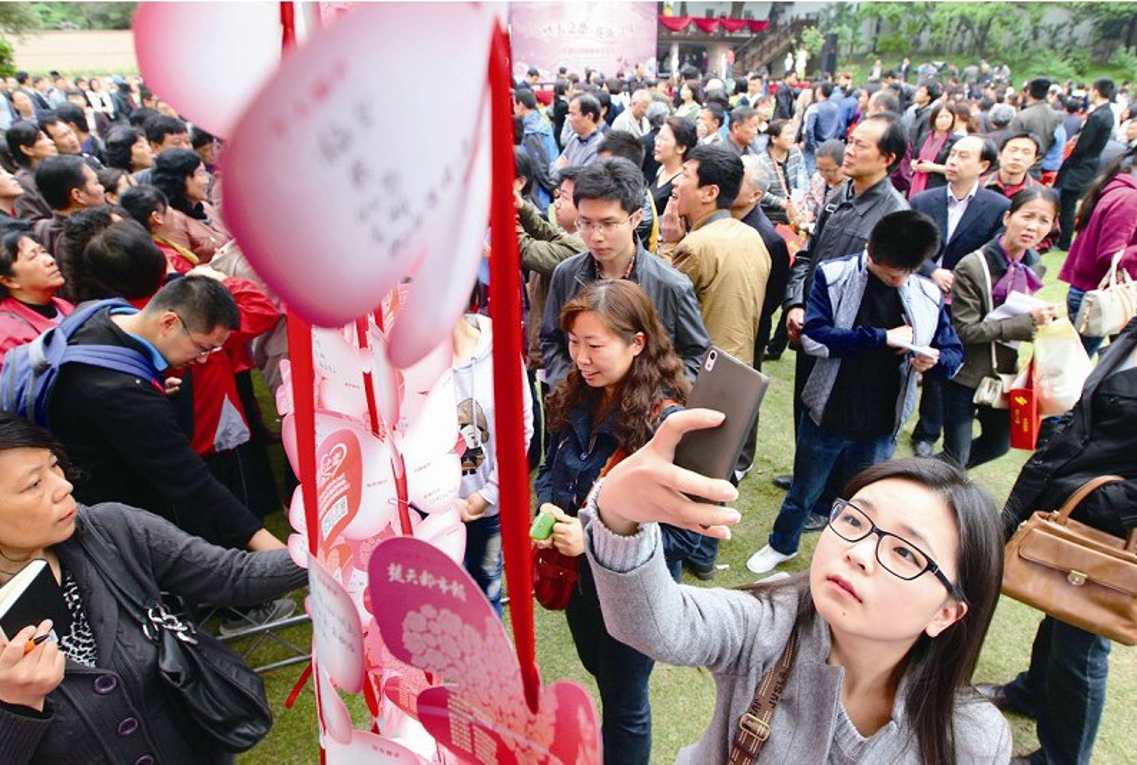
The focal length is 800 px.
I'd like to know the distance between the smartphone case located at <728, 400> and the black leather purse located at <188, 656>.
About 38.1 in

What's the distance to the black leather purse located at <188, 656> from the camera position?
About 48.2 in

